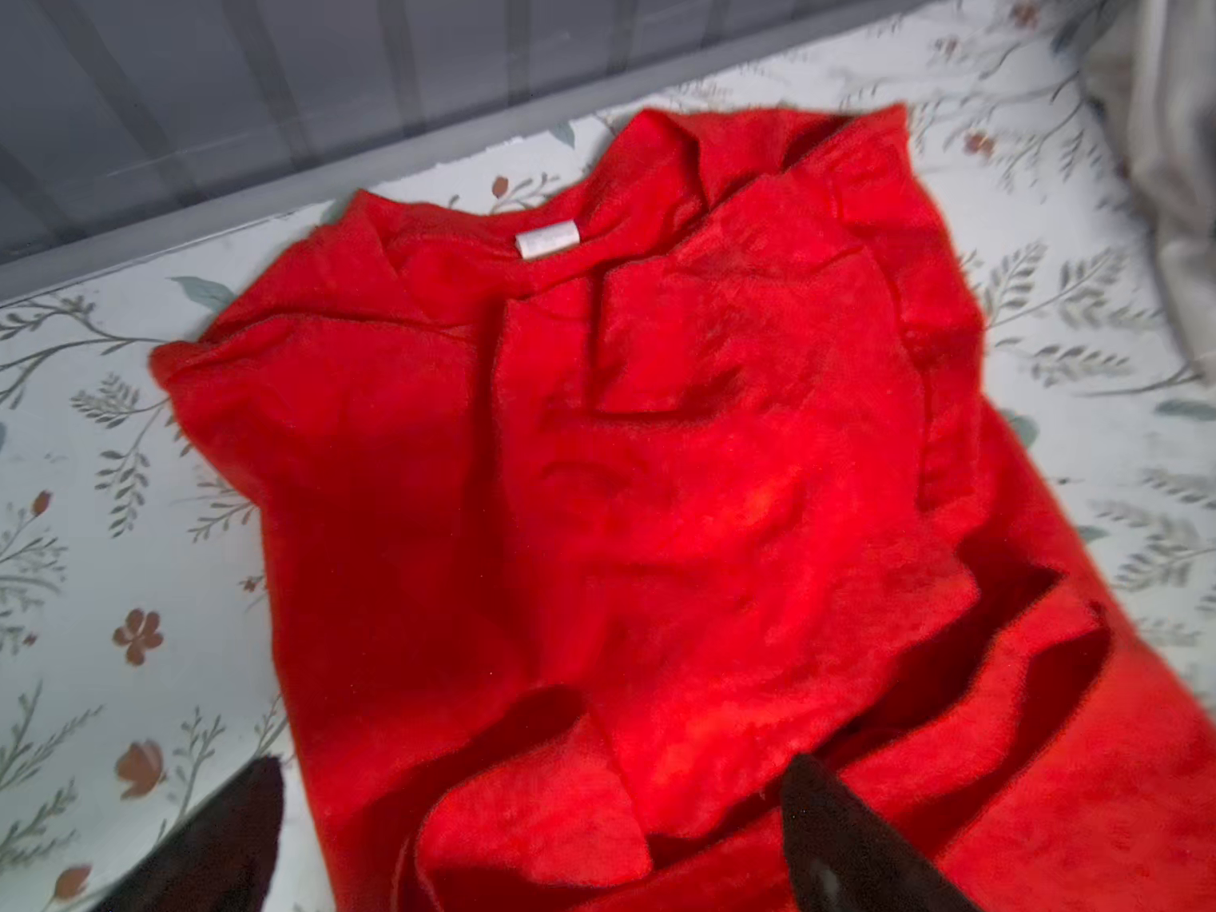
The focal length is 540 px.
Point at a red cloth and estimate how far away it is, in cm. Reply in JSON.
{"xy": [665, 527], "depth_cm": 18.5}
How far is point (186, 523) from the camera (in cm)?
19.8
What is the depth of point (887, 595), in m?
0.179
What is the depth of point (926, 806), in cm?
15.1
